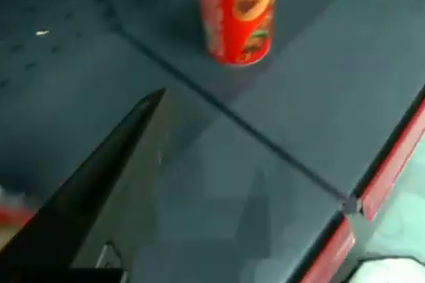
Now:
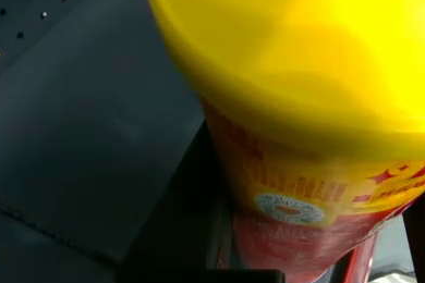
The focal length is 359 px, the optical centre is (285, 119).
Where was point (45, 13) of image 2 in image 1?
out of view
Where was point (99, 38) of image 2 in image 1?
out of view
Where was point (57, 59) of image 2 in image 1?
out of view
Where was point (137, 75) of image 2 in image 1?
hidden
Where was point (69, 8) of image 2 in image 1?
out of view
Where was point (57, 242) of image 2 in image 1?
[199, 96]
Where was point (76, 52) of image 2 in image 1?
out of view
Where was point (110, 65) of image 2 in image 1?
out of view
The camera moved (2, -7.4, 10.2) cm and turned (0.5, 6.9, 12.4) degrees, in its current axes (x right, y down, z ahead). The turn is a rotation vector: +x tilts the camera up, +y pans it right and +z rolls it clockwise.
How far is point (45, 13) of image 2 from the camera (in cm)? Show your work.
In image 1: out of view, so can't triangulate
Depth: about 29.9 cm
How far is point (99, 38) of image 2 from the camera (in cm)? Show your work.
In image 1: out of view, so can't triangulate
Depth: about 30.8 cm
